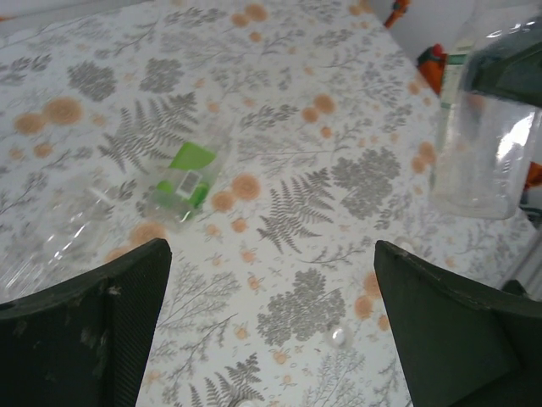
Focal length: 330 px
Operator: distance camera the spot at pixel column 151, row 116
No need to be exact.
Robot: 0.45 metres
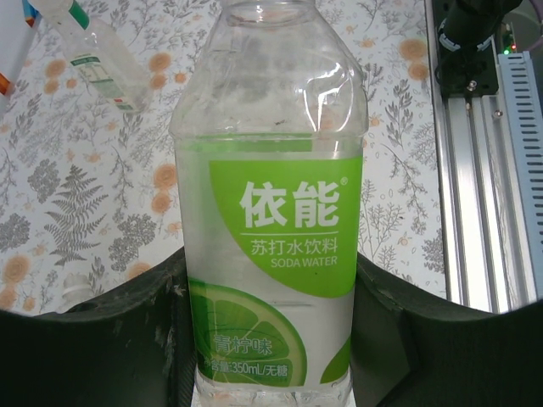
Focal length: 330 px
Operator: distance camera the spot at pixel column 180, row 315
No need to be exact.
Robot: 0.10 metres
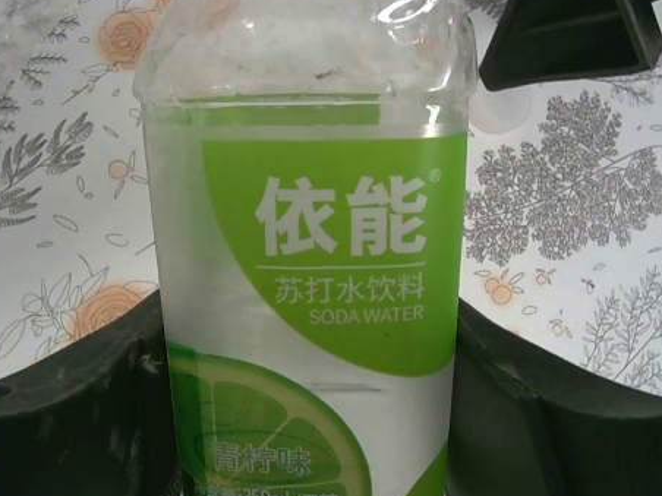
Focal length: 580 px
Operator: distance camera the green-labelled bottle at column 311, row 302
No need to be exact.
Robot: 0.09 metres
